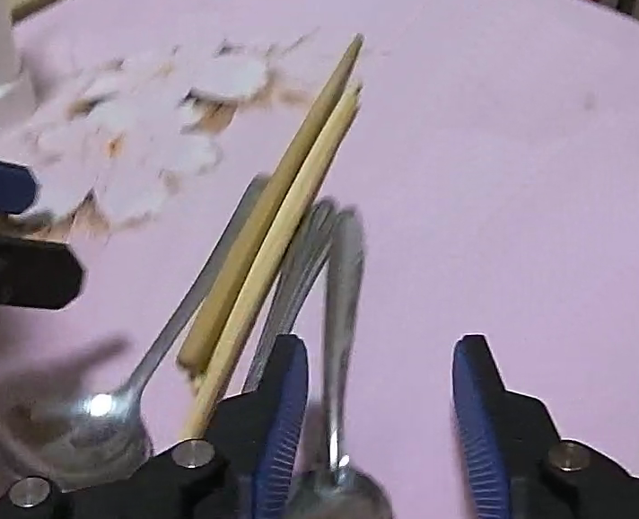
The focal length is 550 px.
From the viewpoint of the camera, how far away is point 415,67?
0.291 metres

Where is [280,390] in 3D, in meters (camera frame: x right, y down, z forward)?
(-0.007, 0.024, 0.101)

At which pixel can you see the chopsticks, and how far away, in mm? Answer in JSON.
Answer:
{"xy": [296, 197], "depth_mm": 214}

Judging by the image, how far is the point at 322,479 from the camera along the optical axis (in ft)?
0.431

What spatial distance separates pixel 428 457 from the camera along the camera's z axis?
138 millimetres

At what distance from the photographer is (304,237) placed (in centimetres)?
19.9

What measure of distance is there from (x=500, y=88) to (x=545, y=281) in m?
0.140

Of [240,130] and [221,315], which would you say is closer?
[221,315]

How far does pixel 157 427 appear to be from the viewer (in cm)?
14.7

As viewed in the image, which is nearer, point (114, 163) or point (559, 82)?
point (114, 163)

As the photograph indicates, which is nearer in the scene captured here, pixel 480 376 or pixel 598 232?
pixel 480 376

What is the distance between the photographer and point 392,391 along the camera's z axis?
153 millimetres

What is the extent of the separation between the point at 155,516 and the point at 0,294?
0.086 m

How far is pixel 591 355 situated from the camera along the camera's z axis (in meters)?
0.156

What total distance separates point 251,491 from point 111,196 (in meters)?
0.172

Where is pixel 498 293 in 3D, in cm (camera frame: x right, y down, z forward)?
(5.9, 1.2, 17.6)

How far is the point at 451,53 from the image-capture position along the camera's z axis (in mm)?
304

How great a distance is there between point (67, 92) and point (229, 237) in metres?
0.164
